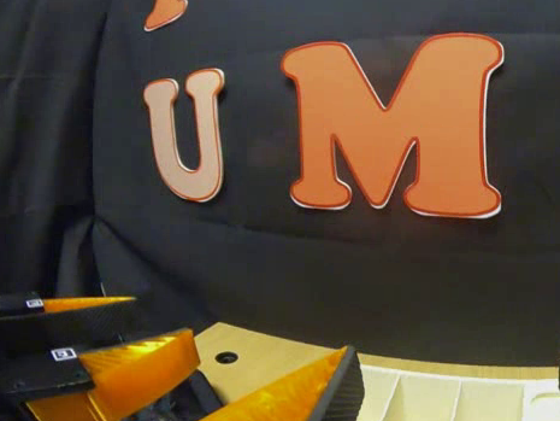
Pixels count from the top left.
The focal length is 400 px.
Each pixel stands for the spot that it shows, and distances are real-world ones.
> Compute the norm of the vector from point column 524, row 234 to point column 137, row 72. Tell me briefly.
Around 94.0 cm, point to point.
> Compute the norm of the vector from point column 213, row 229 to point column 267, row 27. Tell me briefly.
Around 47.9 cm, point to point.
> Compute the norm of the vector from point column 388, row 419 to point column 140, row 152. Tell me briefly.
Around 83.4 cm, point to point.
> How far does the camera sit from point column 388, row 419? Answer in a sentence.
That's 45.6 cm.
